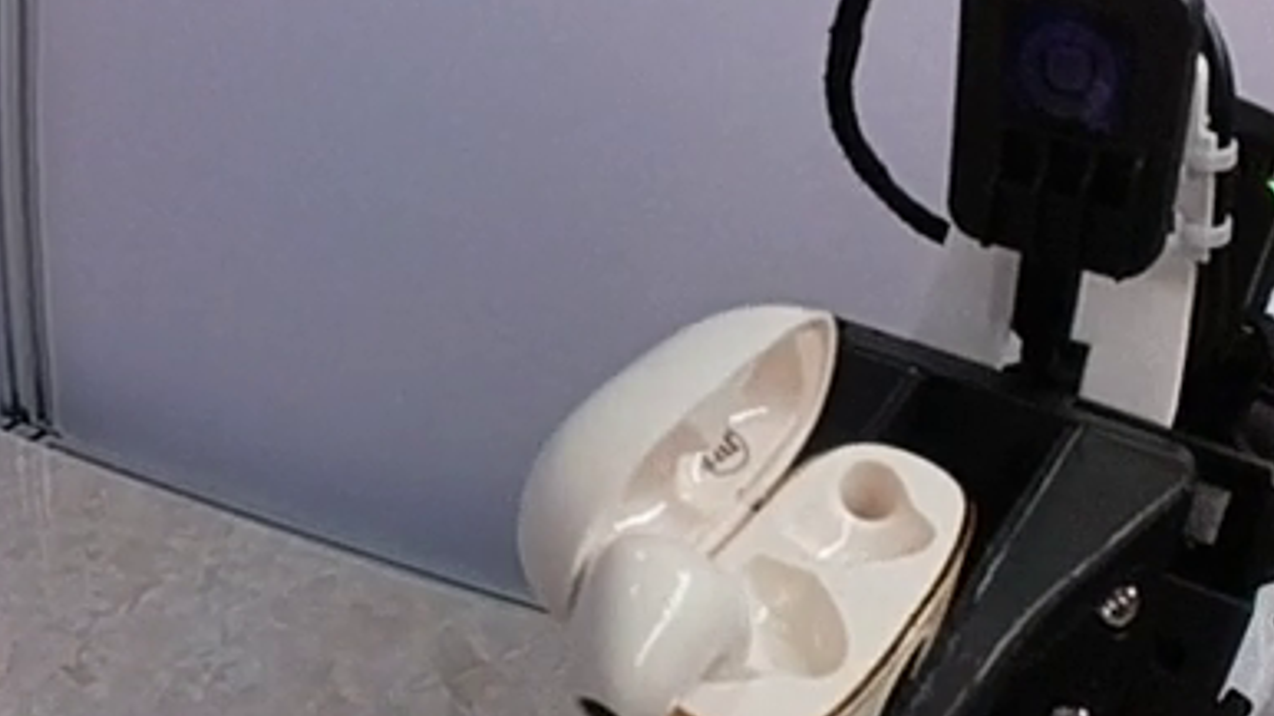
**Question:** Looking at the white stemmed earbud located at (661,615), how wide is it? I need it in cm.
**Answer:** 1.7 centimeters.

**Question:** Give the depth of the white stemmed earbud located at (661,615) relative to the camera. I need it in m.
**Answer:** 0.100 meters.

